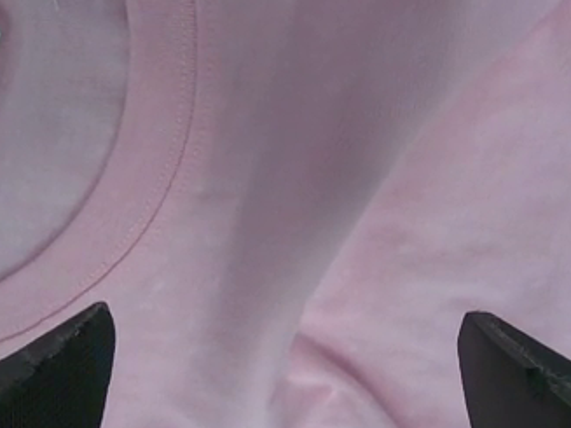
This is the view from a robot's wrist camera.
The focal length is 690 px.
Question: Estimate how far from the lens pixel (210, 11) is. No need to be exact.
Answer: Approx. 7in

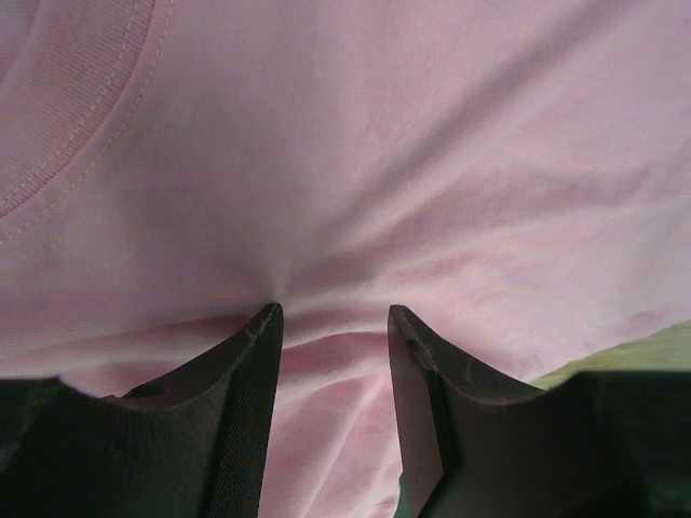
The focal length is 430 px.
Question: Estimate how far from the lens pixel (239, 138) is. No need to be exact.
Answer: Approx. 4in

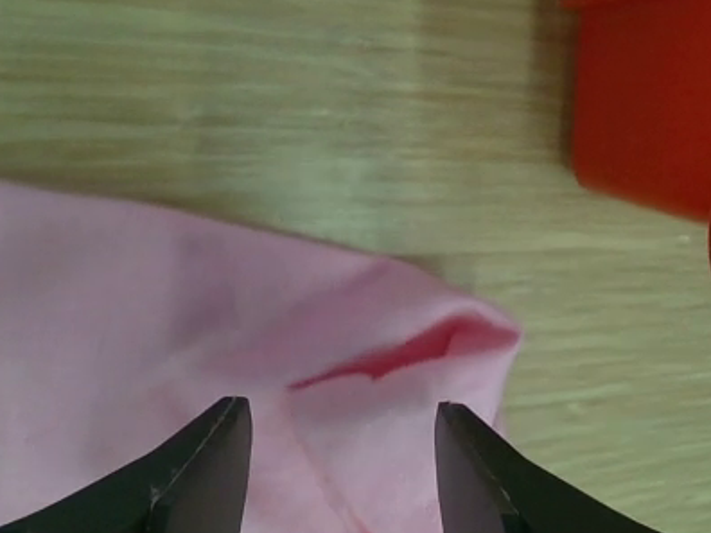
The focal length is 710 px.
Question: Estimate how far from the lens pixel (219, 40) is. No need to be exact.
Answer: Approx. 6in

